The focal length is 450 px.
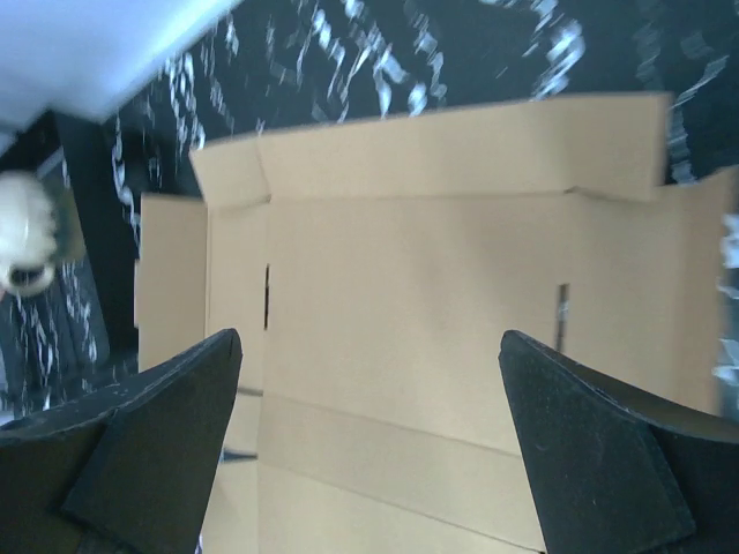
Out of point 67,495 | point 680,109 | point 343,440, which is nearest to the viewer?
point 67,495

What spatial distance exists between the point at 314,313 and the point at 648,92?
28.8 centimetres

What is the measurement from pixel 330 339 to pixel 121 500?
0.309 meters

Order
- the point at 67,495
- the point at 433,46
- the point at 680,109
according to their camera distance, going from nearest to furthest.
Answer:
the point at 67,495 → the point at 680,109 → the point at 433,46

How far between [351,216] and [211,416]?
0.269m

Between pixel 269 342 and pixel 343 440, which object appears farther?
pixel 269 342

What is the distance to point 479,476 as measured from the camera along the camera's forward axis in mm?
325

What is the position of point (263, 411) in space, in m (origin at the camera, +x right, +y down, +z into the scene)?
(-0.104, 0.122, 0.427)

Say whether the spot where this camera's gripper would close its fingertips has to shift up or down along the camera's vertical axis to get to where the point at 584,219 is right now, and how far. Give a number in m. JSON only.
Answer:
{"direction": "up", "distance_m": 0.059}

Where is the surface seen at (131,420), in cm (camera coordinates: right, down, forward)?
(-4.4, 2.5, 8.2)

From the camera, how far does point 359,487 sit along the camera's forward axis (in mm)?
375

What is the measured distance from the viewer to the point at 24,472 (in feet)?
0.188

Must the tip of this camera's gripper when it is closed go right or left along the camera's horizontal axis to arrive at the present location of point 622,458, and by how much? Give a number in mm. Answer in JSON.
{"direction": "right", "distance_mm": 44}

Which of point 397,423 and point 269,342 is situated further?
point 269,342

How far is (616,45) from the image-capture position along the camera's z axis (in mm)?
277

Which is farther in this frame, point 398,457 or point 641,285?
point 398,457

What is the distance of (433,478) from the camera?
0.342 meters

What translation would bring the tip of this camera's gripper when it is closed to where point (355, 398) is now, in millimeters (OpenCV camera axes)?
(-14, 78, 227)

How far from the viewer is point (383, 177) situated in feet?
1.176

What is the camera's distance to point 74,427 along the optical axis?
0.071m

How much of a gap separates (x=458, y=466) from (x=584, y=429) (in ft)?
0.869

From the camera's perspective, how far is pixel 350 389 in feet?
1.240

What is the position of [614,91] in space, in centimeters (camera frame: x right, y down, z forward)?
(14.9, -11.8, 27.8)

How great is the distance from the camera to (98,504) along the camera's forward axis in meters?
0.072

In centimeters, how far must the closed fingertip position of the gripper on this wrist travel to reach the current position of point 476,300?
19.0

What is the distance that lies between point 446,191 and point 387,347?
5.11 inches

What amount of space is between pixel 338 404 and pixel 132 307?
0.848ft
